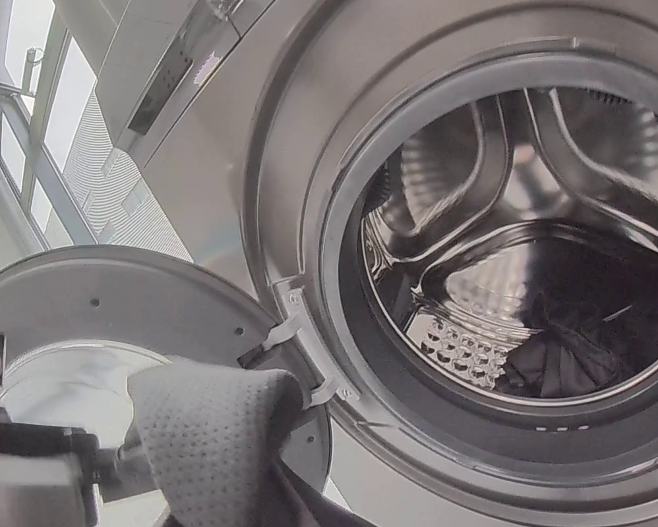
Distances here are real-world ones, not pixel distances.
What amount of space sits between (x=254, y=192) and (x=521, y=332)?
0.47 m

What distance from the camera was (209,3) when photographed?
186 millimetres

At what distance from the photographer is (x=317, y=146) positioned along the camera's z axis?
0.23 m

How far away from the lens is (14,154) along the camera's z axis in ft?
6.99

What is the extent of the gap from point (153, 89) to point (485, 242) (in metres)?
0.46

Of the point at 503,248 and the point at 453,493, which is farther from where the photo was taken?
the point at 503,248

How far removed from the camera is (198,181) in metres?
0.29

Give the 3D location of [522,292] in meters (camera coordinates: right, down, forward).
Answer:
(0.298, 0.042, 0.515)

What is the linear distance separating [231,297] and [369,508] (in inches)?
14.50

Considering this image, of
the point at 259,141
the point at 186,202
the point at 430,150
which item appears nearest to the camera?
the point at 259,141

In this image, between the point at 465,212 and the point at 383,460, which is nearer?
the point at 383,460

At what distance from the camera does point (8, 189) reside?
91.14 inches

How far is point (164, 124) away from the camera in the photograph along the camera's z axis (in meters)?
0.27

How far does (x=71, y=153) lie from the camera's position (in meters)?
1.82

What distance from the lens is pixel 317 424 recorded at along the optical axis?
316mm

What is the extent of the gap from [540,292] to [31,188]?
3.49 meters

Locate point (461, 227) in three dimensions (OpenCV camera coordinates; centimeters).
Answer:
(19.5, -5.1, 50.6)
